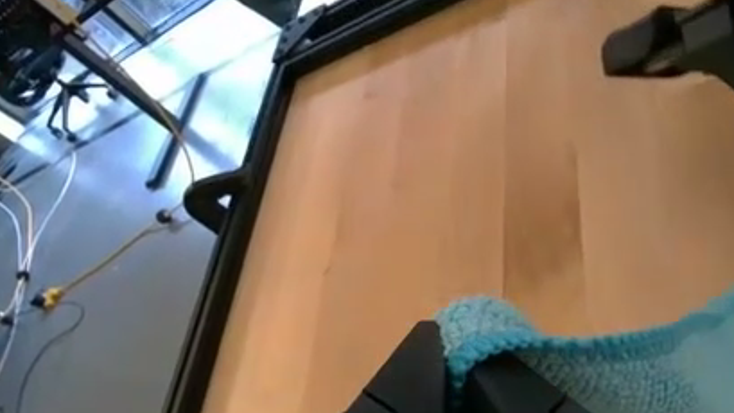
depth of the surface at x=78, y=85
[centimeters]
385.0cm
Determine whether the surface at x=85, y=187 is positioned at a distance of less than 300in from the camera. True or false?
true
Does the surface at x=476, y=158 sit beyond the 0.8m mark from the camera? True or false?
false
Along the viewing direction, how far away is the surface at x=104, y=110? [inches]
151.3in
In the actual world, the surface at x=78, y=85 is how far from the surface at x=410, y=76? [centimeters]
388.8cm
